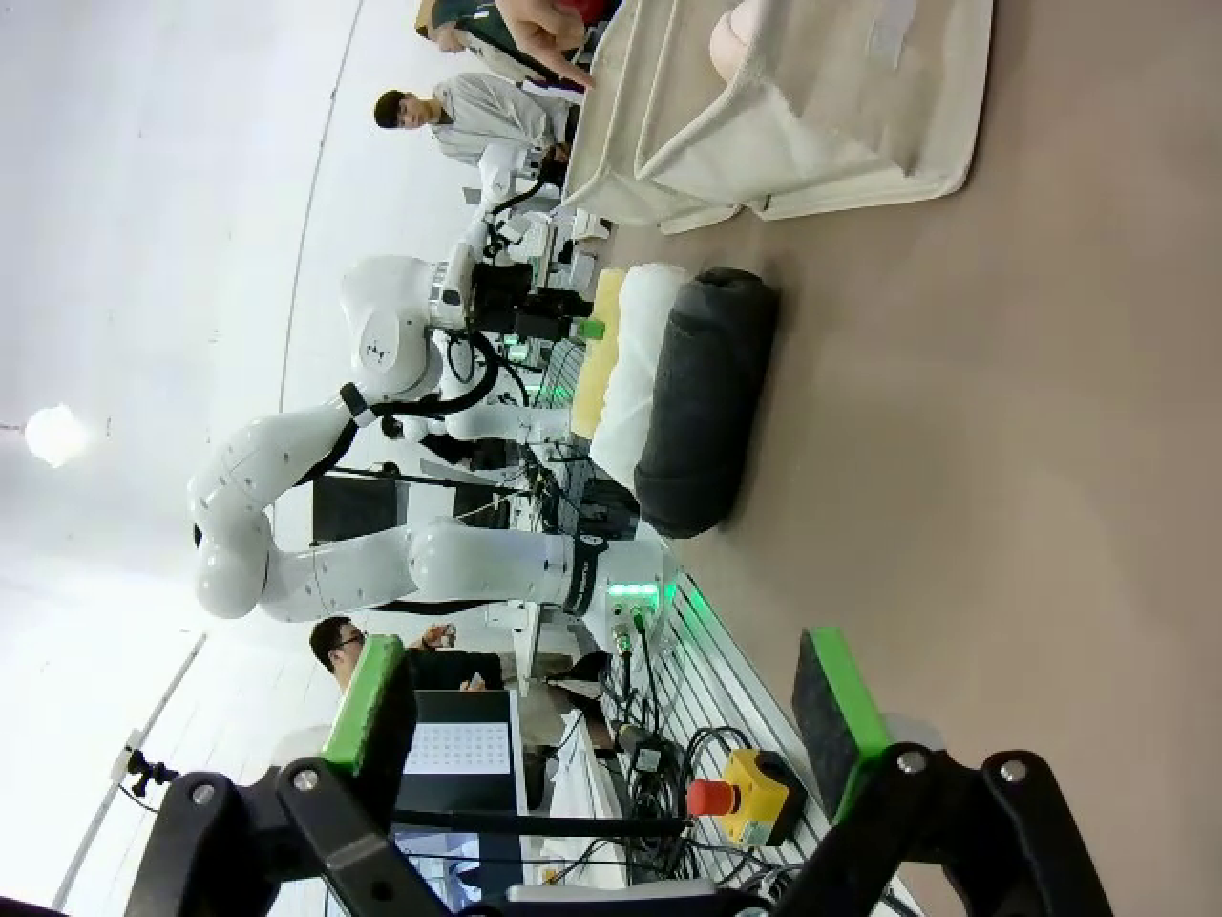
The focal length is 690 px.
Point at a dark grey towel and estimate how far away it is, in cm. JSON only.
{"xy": [722, 319], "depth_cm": 48.6}
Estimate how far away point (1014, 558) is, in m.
0.26
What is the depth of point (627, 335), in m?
0.67
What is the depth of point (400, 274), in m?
0.80
